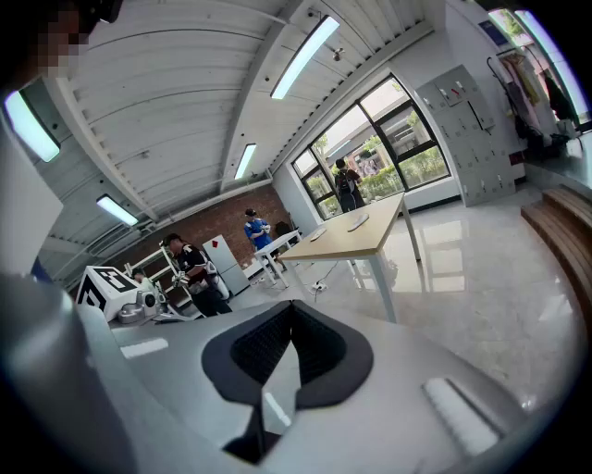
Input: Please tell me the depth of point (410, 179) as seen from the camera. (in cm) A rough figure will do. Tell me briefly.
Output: The camera is separated from point (410, 179) by 210 centimetres.
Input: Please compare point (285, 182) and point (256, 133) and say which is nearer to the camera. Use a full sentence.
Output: In the comparison between point (285, 182) and point (256, 133), the closer to the camera is point (256, 133).
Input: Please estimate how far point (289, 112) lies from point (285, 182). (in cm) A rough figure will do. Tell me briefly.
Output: From point (289, 112) to point (285, 182) it is 221 centimetres.
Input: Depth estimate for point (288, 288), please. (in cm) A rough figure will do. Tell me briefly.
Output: The distance between the lens and point (288, 288) is 216 centimetres.
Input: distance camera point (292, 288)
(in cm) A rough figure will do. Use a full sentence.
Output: From where the picture was taken, point (292, 288) is about 209 centimetres away.
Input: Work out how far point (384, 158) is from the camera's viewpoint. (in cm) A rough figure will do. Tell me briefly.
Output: Point (384, 158) sits 227 centimetres from the camera.
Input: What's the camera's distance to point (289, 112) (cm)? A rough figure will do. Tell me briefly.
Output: The photo places point (289, 112) at a depth of 209 centimetres.
